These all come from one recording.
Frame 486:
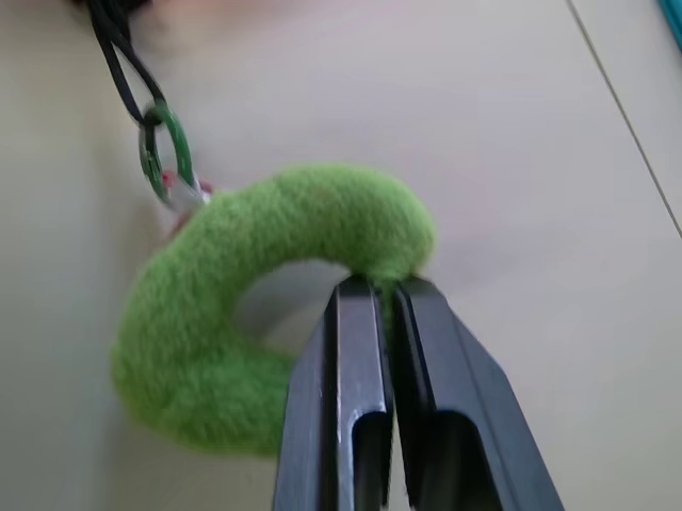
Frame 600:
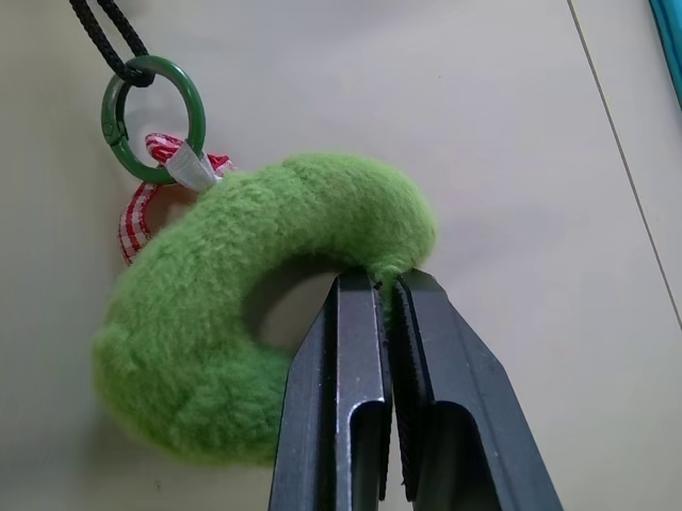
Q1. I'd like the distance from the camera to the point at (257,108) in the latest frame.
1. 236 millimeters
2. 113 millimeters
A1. 2

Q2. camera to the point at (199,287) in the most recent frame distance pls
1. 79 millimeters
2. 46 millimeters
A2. 1

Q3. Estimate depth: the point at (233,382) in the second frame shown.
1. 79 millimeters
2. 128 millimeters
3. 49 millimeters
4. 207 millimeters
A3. 1

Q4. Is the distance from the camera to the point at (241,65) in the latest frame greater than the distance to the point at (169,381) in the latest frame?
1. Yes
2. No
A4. 1

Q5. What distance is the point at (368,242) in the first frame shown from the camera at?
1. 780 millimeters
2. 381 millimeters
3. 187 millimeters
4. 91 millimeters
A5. 4

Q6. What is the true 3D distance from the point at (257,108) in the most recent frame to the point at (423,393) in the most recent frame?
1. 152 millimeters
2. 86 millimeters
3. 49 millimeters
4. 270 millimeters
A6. 2

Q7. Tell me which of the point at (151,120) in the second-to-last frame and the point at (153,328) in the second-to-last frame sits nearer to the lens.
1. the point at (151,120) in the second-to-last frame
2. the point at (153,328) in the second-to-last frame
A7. 2

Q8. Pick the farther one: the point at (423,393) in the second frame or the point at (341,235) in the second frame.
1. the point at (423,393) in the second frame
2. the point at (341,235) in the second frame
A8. 2

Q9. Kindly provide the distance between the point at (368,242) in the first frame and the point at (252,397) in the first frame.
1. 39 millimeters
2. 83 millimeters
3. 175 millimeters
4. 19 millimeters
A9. 1

